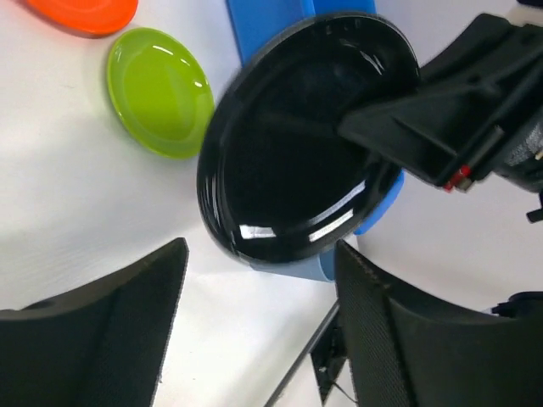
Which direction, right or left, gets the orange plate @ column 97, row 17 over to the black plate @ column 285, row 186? right
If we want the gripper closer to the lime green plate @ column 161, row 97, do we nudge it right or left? left
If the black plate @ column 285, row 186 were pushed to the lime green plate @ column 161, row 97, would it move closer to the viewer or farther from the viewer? farther
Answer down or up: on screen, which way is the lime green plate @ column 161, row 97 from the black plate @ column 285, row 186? up
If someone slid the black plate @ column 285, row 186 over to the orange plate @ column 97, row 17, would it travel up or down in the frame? up
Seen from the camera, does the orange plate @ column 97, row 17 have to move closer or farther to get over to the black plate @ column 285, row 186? closer
